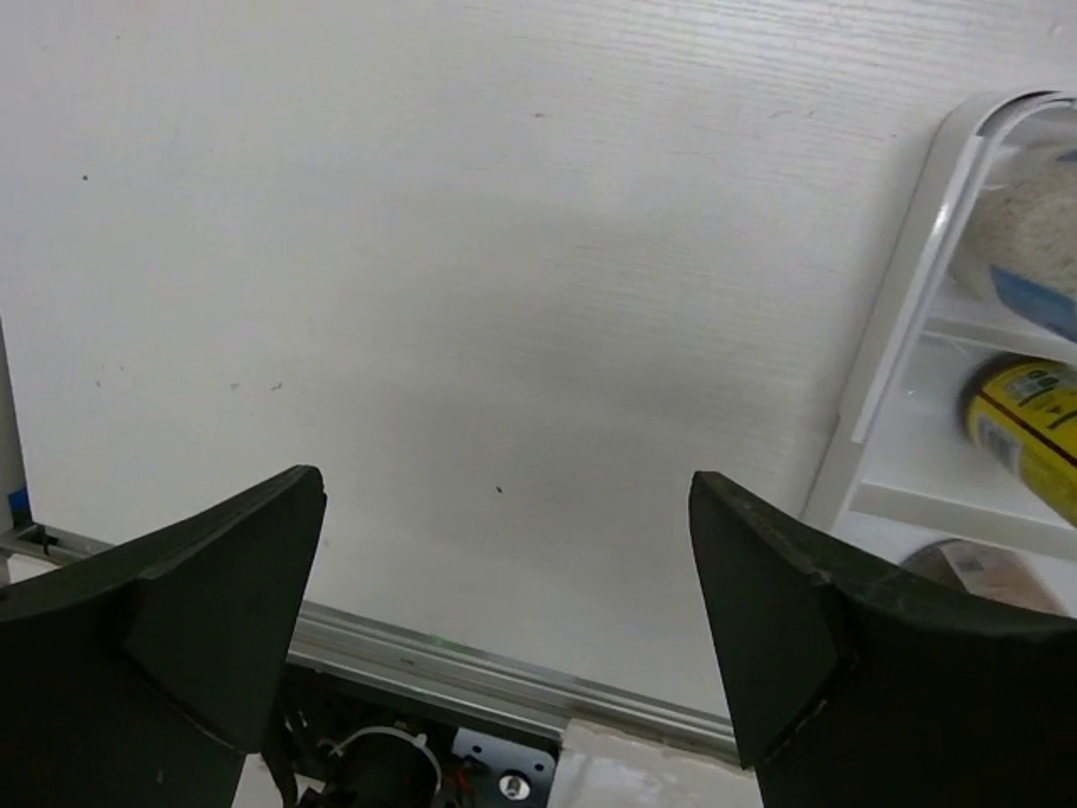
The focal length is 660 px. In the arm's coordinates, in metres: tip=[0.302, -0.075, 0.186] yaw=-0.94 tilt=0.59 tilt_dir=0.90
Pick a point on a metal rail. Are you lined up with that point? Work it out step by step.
Metal rail: pixel (535, 699)
Going straight down, the gripper lands at: (582, 332)
Offset right in the picture ≈ -0.024 m
Offset up in the picture ≈ -0.233 m
Picture right, in the arm's axes = (cos(yaw), sin(yaw)) = (cos(-0.94), sin(-0.94)) = (0.590, -0.808)
Picture up, in the arm's axes = (-sin(yaw), cos(yaw)) = (0.808, 0.590)
Move = offset right * picture right + offset up * picture up = -0.024 * (0.590, -0.808) + (-0.233) * (0.808, 0.590) = (-0.202, -0.118) m
Target = tip + move = (0.302, -0.075) + (-0.202, -0.118) = (0.100, -0.193) m
Distance to move = sqrt((-0.202)^2 + (-0.118)^2) = 0.234 m
Lined up (within 0.02 m)? 0.234 >= 0.02, so no
